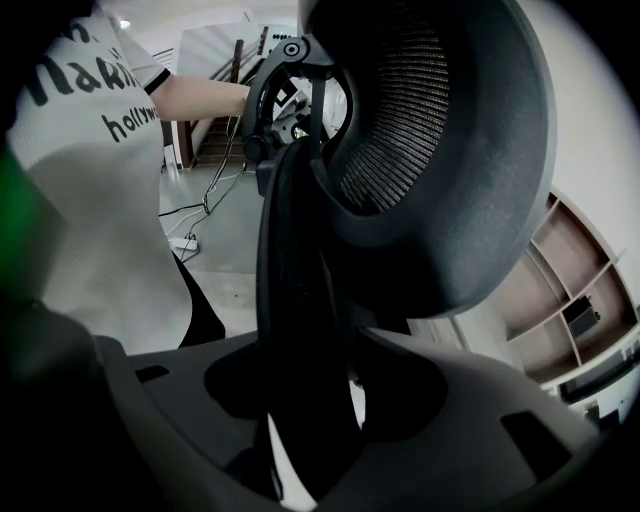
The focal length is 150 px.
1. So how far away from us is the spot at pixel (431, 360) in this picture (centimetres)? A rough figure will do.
I'd say 6 centimetres.
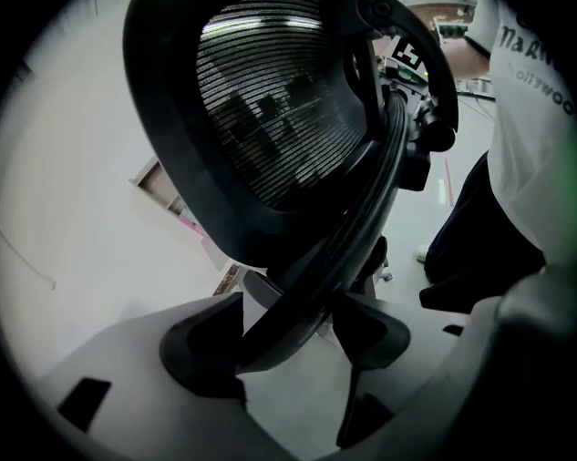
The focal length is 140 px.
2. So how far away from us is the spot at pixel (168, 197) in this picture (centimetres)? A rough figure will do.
I'd say 67 centimetres.
